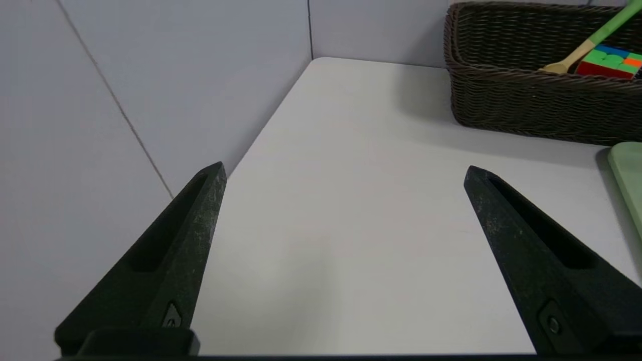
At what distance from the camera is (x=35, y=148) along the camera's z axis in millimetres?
191

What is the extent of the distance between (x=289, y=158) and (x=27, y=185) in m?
0.262

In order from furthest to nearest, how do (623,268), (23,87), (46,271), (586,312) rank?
(623,268), (46,271), (23,87), (586,312)

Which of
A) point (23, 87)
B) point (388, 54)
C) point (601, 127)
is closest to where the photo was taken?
point (23, 87)

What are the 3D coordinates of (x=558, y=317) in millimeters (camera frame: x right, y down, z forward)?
(56, 32, 75)

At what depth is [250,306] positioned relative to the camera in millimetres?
281

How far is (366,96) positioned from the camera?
50.3cm

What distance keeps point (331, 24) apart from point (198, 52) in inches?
12.50

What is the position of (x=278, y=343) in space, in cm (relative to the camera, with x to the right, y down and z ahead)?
(-3.4, 12.9, 25.9)

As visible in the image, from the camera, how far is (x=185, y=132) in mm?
316

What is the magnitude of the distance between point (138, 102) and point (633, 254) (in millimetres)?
451

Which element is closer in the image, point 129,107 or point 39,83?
point 39,83

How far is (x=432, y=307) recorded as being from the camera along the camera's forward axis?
0.889 ft

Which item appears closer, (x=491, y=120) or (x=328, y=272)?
(x=328, y=272)

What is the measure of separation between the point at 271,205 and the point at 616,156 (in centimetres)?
40.1

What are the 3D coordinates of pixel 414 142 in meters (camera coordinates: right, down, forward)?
(0.122, -0.052, 0.420)

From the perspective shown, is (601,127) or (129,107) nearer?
(129,107)

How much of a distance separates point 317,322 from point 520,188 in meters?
0.264

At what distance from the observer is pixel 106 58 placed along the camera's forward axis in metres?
0.222

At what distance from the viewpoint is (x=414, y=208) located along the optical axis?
34.5cm

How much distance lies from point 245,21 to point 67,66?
0.223 meters

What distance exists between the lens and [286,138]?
1.451 feet

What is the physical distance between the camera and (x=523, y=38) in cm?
46.4
